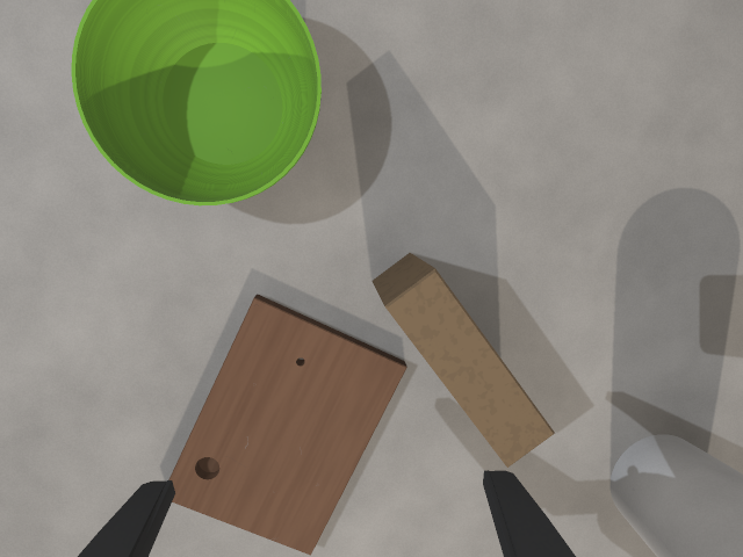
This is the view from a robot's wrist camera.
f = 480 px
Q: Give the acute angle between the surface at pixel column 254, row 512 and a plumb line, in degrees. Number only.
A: 90
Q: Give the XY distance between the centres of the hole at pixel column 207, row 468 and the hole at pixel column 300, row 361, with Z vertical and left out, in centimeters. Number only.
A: 6.7
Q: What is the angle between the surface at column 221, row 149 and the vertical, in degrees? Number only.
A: 90
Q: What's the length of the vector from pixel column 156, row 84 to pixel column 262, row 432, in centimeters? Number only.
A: 16.0
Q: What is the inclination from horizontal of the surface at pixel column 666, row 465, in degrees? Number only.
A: 87
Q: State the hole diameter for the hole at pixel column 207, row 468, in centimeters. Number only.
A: 1.1
